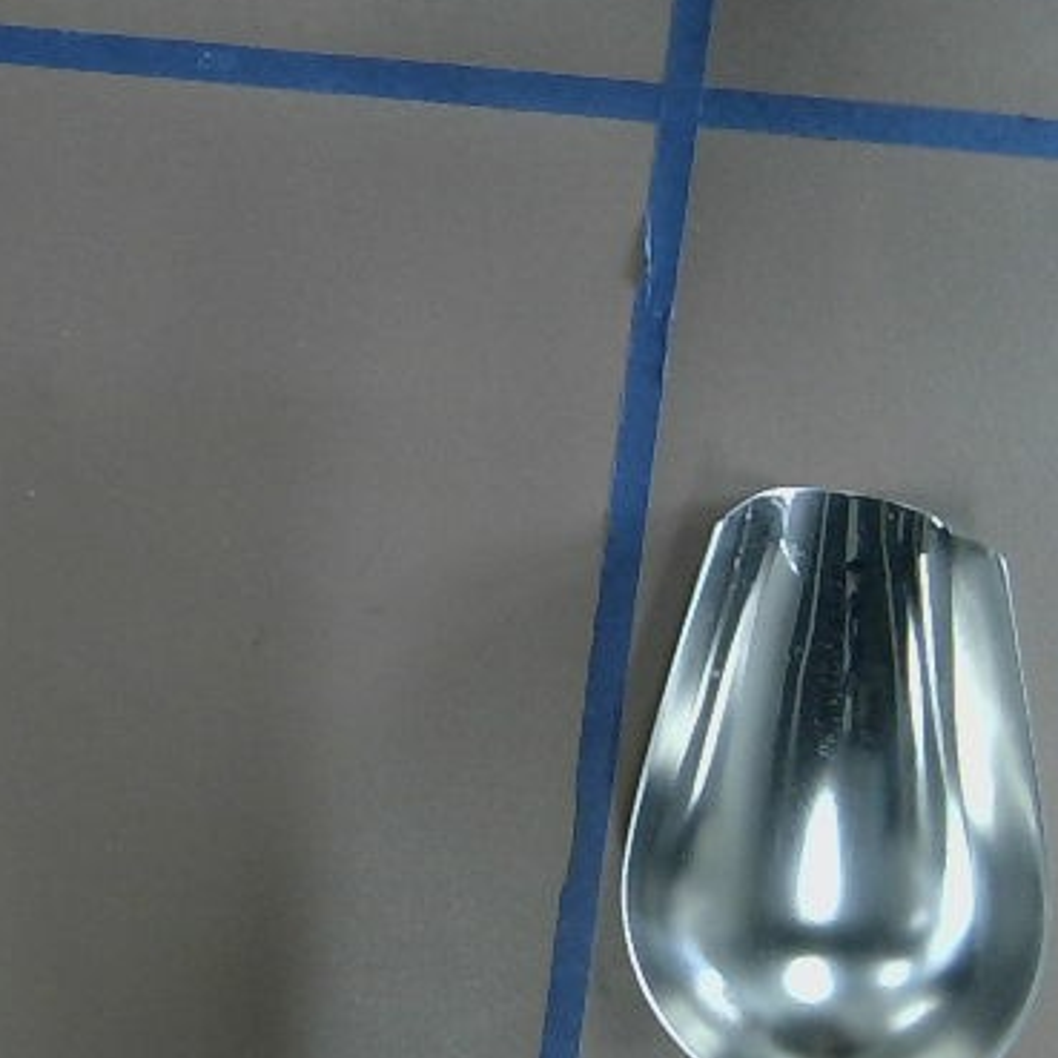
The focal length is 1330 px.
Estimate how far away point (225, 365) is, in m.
0.352
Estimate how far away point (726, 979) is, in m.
0.328
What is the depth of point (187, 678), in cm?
35.7
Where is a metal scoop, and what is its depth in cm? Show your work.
Pixel: (832, 850)
Endpoints: (626, 877), (1042, 877)
Span in the image = 1042 - 626 = 416 px
Actual span: about 9.9 cm
Distance = focal length * actual span / span in the image = 1330 * 9.9 / 416 = 31.7 cm
